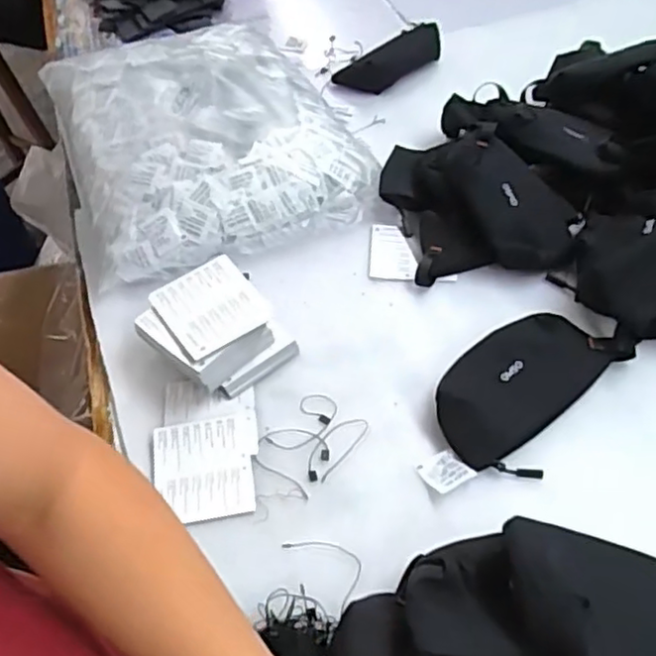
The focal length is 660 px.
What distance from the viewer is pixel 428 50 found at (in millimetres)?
1121

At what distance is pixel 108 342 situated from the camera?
72.5cm

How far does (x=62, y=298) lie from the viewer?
3.510 feet

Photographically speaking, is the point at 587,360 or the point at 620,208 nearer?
the point at 587,360

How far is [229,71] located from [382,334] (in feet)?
1.48

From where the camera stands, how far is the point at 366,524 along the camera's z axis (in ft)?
1.90

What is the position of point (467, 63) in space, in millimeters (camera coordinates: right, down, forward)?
(233, -442, 1104)

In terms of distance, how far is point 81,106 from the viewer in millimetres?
883

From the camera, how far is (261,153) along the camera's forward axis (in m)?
0.79

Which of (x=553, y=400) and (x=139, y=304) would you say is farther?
(x=139, y=304)

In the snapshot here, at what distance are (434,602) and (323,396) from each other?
247 millimetres

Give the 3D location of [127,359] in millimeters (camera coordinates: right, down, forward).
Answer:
(-218, 34, 716)

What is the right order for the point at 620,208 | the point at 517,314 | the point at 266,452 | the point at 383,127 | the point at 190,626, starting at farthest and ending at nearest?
the point at 383,127 > the point at 620,208 > the point at 517,314 > the point at 266,452 > the point at 190,626

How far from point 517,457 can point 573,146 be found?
43.6 cm

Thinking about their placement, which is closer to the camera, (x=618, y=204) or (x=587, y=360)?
(x=587, y=360)

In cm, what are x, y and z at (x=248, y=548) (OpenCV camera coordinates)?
(-6.8, 18.7, 56.0)

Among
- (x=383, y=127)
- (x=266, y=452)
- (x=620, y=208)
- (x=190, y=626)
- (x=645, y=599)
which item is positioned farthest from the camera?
(x=383, y=127)

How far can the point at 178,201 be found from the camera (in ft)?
2.48

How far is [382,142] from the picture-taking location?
1.02 meters

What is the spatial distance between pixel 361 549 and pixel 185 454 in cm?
18.7

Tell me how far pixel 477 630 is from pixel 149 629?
0.24 m

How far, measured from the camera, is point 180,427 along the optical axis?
0.64 metres

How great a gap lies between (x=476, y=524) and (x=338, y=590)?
0.14m
